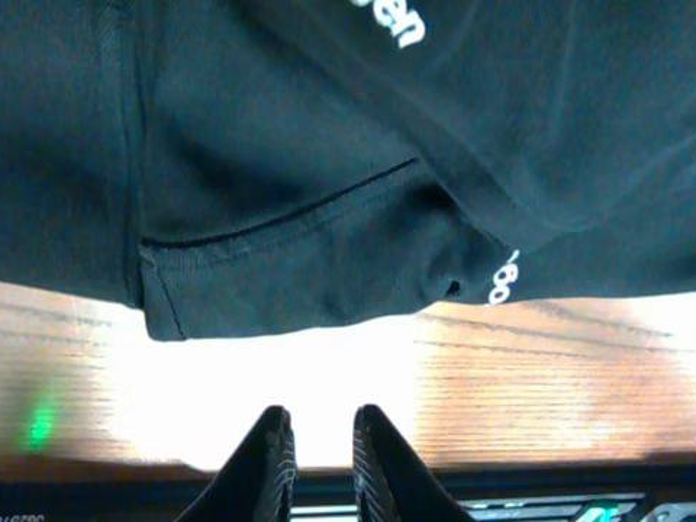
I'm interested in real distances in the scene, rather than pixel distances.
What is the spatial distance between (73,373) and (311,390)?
114 millimetres

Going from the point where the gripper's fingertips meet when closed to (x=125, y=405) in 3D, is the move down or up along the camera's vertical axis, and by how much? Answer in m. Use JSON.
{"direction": "down", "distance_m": 0.039}

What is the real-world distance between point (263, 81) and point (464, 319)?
0.149 meters

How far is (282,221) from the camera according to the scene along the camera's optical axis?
150mm

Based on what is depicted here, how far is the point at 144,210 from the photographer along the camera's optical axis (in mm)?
147

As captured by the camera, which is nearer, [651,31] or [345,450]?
[651,31]

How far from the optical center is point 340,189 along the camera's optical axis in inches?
5.96

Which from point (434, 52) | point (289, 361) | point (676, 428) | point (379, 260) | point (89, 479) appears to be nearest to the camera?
point (434, 52)

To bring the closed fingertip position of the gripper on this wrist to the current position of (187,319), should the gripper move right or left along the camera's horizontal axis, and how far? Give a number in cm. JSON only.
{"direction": "left", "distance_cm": 5.0}

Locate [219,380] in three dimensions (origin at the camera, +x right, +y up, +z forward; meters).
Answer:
(-0.064, -0.059, 0.229)

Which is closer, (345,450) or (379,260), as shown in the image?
(379,260)

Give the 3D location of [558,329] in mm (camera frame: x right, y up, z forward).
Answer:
(106, -35, 242)

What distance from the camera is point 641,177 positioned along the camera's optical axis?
0.499 ft

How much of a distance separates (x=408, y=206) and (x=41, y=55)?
118mm

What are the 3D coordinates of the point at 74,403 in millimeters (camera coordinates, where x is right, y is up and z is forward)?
(-136, -71, 225)

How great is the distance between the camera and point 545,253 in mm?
181

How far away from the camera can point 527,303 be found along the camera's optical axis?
22.6 cm

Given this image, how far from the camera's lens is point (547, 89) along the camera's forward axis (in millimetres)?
129

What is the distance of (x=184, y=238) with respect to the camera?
0.483 ft

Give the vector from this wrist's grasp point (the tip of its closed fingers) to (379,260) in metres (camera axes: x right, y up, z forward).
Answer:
(0.016, 0.034, 0.065)

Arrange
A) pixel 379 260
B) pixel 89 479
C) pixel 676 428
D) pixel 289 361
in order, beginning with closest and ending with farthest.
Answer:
pixel 379 260
pixel 289 361
pixel 89 479
pixel 676 428

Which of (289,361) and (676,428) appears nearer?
(289,361)

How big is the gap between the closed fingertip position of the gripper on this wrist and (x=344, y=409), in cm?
16.8

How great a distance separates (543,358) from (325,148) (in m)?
0.179

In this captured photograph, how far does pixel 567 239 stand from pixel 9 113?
19.1 cm

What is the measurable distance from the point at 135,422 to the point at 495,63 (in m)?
0.233

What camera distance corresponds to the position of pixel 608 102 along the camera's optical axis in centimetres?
13.3
